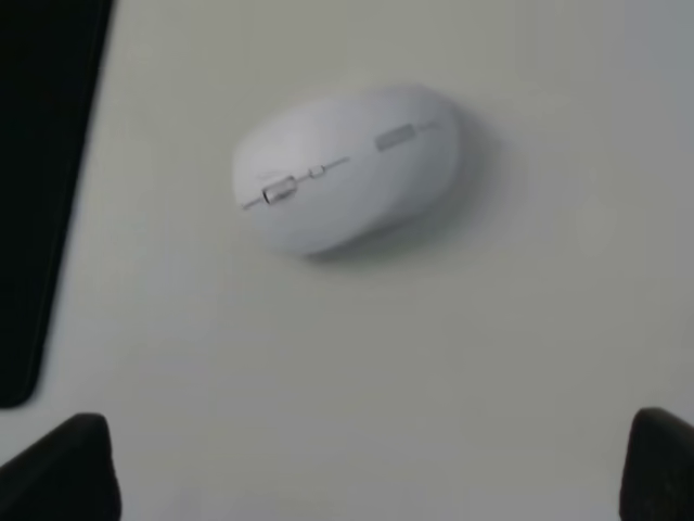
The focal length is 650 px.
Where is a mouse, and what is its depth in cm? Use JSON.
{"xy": [346, 168], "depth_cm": 27.1}
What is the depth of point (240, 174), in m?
0.29
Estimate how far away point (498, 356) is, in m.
0.31
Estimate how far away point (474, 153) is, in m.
0.31
